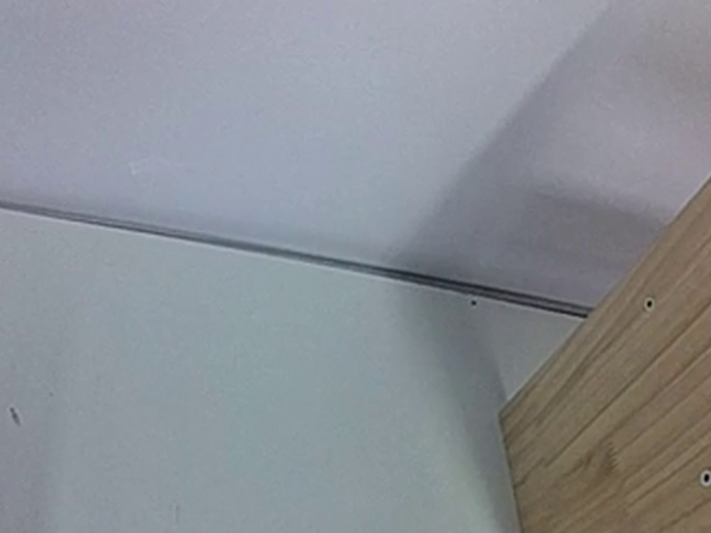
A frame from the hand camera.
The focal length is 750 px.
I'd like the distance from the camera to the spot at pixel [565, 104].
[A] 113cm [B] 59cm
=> B
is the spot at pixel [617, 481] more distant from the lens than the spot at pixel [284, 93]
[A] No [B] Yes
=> A
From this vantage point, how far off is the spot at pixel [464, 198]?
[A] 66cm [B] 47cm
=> A
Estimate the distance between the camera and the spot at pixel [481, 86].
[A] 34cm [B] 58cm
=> B
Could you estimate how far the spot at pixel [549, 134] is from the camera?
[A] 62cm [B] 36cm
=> A
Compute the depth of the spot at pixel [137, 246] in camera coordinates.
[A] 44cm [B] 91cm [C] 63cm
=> C
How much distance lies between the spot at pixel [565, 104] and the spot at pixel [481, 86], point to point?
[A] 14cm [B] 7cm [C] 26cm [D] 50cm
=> B
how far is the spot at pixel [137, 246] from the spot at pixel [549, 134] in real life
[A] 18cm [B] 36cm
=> B
